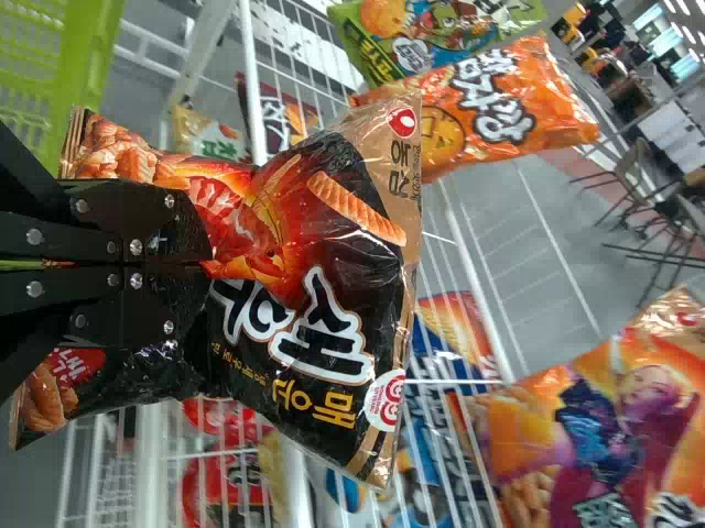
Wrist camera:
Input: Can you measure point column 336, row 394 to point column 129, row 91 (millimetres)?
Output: My estimate is 1805 millimetres.
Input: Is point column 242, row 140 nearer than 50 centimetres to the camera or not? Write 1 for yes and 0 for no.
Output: 0
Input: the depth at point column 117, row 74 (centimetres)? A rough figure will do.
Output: The depth is 160 centimetres.
